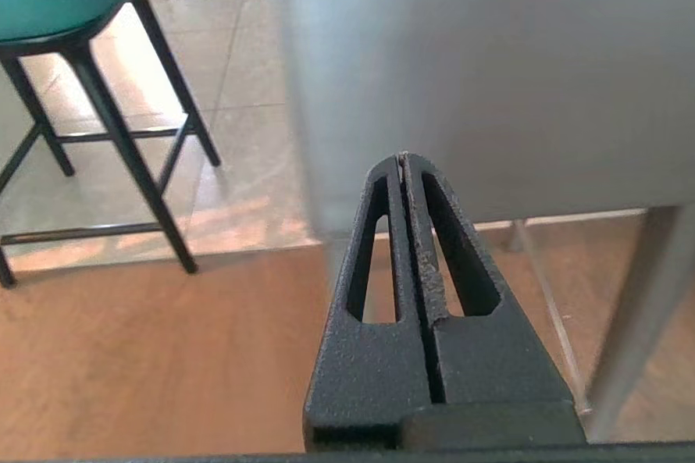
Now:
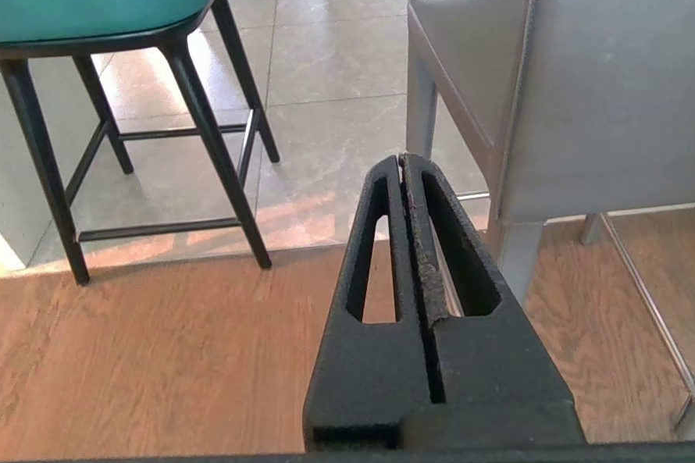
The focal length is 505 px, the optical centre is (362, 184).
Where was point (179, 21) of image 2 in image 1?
[74, 27]
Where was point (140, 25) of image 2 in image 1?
[31, 31]
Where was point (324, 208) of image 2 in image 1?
[257, 212]
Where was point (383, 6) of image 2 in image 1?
hidden
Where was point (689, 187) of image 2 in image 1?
[503, 204]
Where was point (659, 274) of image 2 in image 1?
[582, 282]
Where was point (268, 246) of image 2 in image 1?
[194, 251]
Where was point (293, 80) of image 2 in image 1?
[246, 82]
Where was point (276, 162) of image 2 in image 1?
[216, 165]
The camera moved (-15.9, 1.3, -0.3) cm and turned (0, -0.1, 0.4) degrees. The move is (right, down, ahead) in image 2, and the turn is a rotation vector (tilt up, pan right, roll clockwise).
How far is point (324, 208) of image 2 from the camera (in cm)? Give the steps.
Match in image 1: (257, 212)
Lens distortion: small
With the camera's turn undone = (257, 212) rotated by (0, 0.1, -0.4) degrees = (258, 213)
Parallax in x = 258 - 324 = -66 px
Pixels from centre = 258 - 362 = -104 px
Depth = (focal length · move right - pixels from centre · move ahead) / parallax = (505 · (-15.9) - (-104) · (-0.3)) / (-66) = (-8029.5 - 31.2) / (-66) = -8060.7 / (-66) = 122.1 cm
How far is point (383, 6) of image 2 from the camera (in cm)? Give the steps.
Match in image 1: hidden, so can't triangulate
Depth ≈ 213.6 cm
